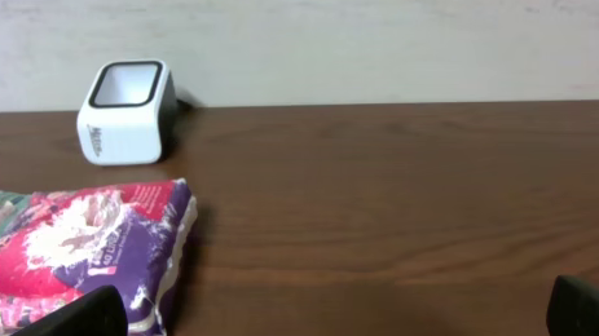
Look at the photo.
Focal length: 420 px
How far apart are point (124, 194) and point (467, 5) in real space, point to point? (in cm) Just the number.

46.5

Point (254, 308) — depth? (in cm) Just the number.

30.2

How far does the camera sit from point (27, 160)? (in cm) Just the number.

50.8

Please compare point (540, 334) and point (124, 194) and say which is nearer to the camera.

point (540, 334)

What's the distance from my viewpoint to point (598, 106)? (in cm) Just the number.

57.0

which one is more distant point (205, 92) or point (467, 5)

point (205, 92)

What is the direct line distance between point (27, 160) and point (598, 106)? (in cm) Just the number.

75.1

